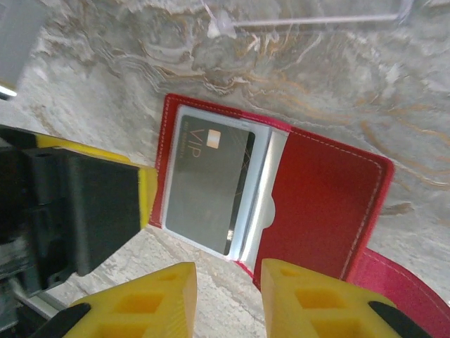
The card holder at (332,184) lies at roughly 14.7 cm from the camera.
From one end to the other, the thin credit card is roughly 8.5 cm.
